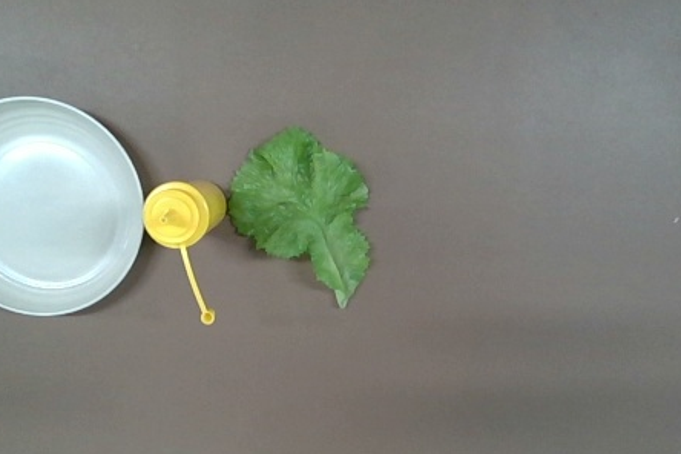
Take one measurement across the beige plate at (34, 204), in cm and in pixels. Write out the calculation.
Real span ~ 20.0 cm
Edge pixels: (34, 97), (34, 315)
Span in the image = 315 - 97 = 218 px
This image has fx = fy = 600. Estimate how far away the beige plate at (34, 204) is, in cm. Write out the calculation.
Depth = focal length * real span / span in the image = 600 * 20.0 / 218 = 55.0 cm
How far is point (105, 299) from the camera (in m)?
0.582
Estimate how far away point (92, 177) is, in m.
0.551
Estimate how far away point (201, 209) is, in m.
0.423
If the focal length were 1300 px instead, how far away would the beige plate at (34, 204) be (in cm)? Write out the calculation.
Depth = focal length * real span / span in the image = 1300 * 20.0 / 218 = 119.3 cm
